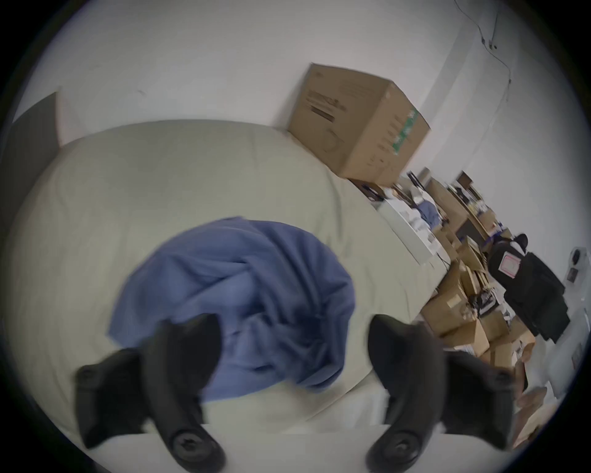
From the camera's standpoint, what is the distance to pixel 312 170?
2.275 feet

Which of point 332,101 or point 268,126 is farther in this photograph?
point 268,126

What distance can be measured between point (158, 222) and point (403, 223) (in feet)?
2.392

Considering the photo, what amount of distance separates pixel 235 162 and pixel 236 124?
50.6cm

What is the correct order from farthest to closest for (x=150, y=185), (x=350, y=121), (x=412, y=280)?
(x=350, y=121)
(x=412, y=280)
(x=150, y=185)

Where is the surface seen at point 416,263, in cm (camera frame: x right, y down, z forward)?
(43.0, 9.2, 52.4)

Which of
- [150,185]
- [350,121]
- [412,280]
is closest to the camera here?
[150,185]

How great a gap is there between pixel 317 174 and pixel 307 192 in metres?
0.184

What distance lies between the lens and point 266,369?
192 mm

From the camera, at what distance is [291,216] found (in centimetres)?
44.3

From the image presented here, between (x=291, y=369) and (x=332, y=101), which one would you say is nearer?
(x=291, y=369)

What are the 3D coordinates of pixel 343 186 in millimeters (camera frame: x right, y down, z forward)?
(197, -213, 694)

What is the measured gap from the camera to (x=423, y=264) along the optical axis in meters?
0.541

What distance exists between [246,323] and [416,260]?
599mm

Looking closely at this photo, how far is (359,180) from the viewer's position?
828 mm

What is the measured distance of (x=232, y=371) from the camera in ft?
0.569

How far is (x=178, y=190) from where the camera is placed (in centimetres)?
36.2

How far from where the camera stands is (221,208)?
373 mm

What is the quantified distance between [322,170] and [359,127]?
24.8cm

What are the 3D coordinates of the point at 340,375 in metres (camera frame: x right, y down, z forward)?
(0.073, 0.228, 0.223)

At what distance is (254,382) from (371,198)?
2.504ft

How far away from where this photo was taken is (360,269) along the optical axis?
401 millimetres

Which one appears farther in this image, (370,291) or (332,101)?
(332,101)
